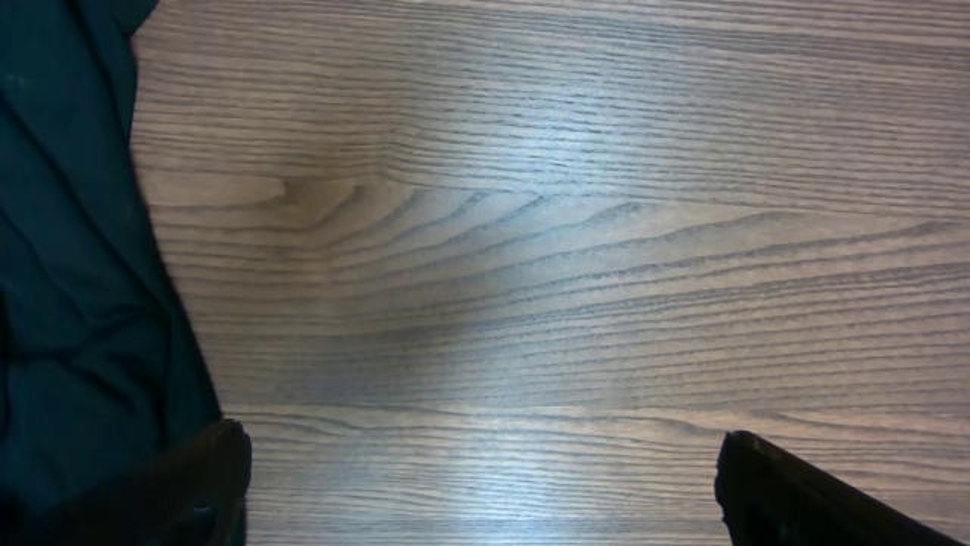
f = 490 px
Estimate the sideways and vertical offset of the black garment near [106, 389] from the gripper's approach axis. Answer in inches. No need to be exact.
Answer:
You'd move 8 in to the left and 4 in down.
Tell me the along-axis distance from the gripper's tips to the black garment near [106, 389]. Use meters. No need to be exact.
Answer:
The black garment near [106, 389]: 0.13 m.
